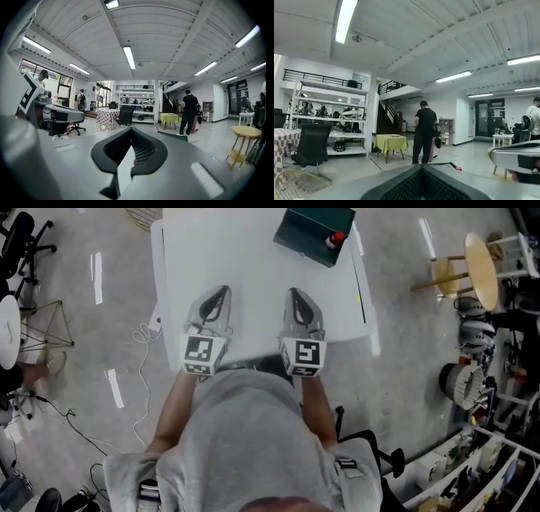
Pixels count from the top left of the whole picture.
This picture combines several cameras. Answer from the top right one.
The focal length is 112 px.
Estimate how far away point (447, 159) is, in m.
3.314
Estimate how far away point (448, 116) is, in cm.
555.3
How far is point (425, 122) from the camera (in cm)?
257.9
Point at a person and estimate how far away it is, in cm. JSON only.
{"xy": [426, 133], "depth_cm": 260.0}
